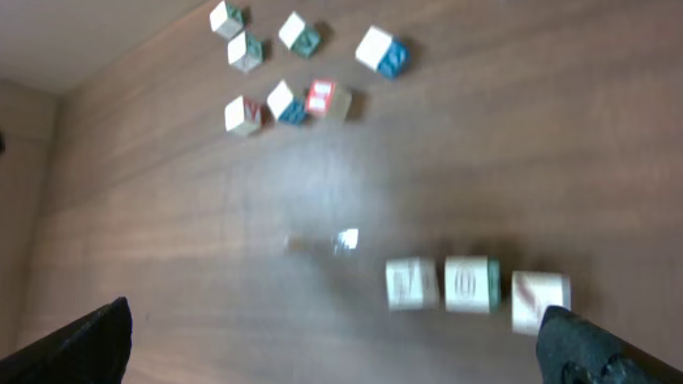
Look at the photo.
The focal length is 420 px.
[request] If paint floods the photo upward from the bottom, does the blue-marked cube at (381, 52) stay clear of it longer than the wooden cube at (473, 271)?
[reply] yes
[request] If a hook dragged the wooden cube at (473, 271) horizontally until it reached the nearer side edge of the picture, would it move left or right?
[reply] right
